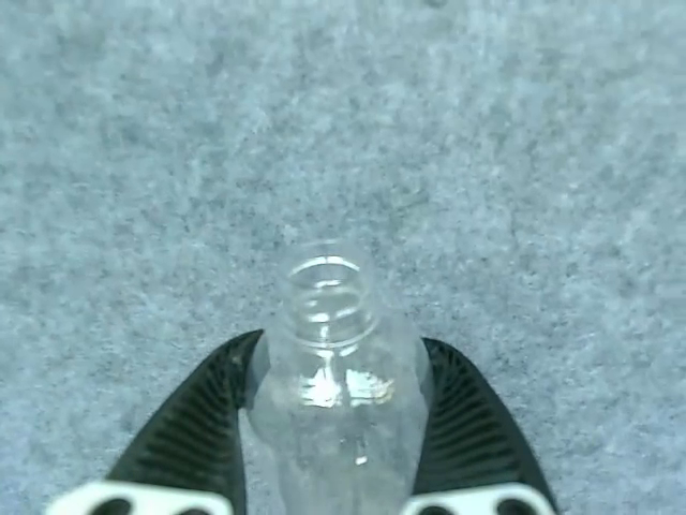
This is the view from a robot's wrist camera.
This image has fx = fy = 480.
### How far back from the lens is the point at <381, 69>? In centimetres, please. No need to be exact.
Around 12 cm.

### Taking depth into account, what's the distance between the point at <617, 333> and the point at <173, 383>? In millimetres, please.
Just about 139 mm.

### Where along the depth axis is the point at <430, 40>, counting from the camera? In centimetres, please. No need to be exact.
12 cm.

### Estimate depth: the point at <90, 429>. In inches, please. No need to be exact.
I'd say 6 in.

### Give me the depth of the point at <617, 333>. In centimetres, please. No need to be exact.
15 cm.

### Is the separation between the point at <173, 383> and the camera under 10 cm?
nope

